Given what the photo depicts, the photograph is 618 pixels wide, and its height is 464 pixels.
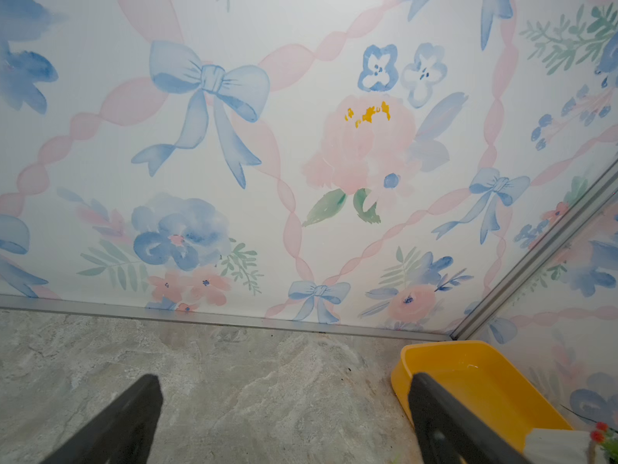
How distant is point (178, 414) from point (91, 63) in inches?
16.77

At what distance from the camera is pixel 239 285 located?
499 mm

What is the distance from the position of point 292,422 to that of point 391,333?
37.6 centimetres

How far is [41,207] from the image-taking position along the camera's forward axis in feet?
1.080

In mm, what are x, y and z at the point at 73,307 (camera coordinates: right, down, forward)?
(-391, 118, 394)

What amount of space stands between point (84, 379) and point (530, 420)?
84.8 cm

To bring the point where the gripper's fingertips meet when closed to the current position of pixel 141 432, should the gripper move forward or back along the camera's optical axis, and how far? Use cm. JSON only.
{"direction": "back", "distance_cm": 1.9}

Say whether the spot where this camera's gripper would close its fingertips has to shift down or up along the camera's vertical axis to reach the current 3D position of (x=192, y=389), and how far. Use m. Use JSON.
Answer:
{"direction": "down", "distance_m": 0.171}

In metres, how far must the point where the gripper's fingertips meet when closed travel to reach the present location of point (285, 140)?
0.343

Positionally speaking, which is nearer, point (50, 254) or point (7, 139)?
point (7, 139)

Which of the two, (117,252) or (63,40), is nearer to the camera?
(63,40)

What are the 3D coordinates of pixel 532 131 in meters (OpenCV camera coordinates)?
(0.397, -0.168, 0.503)

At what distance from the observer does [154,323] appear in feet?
1.398

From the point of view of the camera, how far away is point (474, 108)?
44.8cm

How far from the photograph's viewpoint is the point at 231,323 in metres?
0.500

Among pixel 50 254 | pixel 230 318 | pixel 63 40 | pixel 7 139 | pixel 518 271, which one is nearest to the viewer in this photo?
pixel 63 40

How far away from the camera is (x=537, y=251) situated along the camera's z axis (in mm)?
680

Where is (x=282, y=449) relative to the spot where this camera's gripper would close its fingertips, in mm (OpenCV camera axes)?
(-30, 241, 271)

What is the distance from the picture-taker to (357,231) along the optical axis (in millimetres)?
514

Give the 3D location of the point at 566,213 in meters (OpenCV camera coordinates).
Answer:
(0.583, -0.039, 0.644)

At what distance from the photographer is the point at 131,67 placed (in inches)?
11.35

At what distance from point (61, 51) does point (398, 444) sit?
0.696m

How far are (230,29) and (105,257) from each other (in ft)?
1.193

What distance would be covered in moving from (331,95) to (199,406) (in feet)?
1.507

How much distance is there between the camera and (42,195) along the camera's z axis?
323 mm

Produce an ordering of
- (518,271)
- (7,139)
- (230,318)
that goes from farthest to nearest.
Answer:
(518,271) > (230,318) > (7,139)
